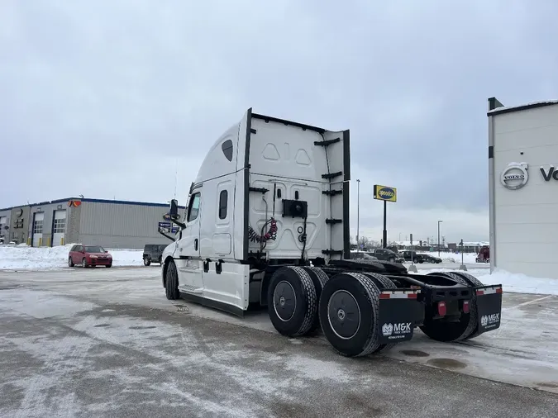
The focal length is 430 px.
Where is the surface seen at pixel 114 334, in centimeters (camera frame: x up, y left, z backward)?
(-202, 265, -699)

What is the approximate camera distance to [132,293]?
1318 cm

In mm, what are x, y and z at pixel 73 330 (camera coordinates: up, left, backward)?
(-2044, 3475, -7312)

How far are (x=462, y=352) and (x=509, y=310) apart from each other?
17.2ft

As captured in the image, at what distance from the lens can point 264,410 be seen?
3.81 m

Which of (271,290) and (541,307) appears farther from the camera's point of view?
(541,307)

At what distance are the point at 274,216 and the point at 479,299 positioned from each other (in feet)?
13.0

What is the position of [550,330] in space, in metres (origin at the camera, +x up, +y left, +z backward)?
(-2.20, -4.94, -7.86)

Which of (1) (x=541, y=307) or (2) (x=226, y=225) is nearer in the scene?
(2) (x=226, y=225)

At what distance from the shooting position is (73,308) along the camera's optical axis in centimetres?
980

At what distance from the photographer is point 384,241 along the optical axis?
29.2 metres

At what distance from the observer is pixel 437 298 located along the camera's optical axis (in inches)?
224

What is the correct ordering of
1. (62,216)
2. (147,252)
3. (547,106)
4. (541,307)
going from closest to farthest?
(541,307) < (547,106) < (147,252) < (62,216)

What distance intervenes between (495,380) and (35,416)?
4.55 metres

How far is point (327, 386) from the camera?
4.50 metres

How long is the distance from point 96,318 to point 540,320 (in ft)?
29.5

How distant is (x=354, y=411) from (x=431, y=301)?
2.36m

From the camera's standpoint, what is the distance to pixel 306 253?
28.9ft

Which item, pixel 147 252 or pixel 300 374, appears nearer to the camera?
pixel 300 374

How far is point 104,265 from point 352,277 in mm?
27709

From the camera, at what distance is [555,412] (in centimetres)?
382

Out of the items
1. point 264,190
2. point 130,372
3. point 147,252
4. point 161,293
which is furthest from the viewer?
point 147,252

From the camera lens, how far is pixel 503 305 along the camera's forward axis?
11.2 meters
